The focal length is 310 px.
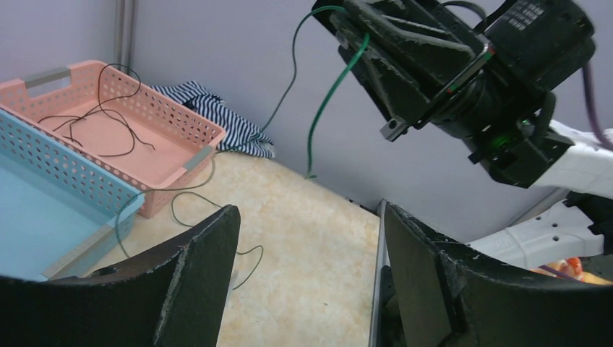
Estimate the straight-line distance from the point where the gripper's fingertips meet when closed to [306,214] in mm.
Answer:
511

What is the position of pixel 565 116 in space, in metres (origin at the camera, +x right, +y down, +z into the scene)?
(0.493, -0.112, 0.598)

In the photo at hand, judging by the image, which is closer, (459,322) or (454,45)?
(459,322)

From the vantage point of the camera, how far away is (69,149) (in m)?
0.426

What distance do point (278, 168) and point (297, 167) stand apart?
0.100 meters

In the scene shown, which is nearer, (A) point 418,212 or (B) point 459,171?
(B) point 459,171

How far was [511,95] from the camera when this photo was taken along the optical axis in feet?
0.837

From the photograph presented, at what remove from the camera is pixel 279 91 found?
2.386 ft

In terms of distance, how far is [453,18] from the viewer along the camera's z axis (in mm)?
180

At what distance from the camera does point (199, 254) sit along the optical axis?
0.098 metres

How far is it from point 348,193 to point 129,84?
1.824 ft

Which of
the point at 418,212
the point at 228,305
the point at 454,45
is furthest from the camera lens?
the point at 418,212

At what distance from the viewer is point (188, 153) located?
63.6 cm

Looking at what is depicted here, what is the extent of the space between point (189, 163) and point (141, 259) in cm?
44.6

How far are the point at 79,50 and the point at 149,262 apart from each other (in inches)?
30.18

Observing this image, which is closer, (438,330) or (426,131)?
(438,330)

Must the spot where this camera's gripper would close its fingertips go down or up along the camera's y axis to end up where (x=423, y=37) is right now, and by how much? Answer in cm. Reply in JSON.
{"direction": "up", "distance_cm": 8.3}

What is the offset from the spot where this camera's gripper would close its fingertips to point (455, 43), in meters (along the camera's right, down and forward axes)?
(0.073, -0.085, 0.007)

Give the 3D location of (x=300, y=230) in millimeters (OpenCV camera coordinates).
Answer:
(-22, 112, 617)

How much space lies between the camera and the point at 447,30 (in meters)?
0.178

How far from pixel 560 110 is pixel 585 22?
1.593ft

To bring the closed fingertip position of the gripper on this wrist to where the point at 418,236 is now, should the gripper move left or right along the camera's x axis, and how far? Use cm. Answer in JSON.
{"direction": "right", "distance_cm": 3.6}

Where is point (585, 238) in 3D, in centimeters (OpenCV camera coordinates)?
(34.3, 8.2, 38.6)

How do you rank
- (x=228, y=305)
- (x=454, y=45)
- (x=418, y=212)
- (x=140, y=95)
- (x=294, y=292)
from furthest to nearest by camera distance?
1. (x=418, y=212)
2. (x=140, y=95)
3. (x=294, y=292)
4. (x=228, y=305)
5. (x=454, y=45)

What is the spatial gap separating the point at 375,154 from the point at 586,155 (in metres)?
0.478

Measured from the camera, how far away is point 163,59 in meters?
0.750

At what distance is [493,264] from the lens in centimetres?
8.3
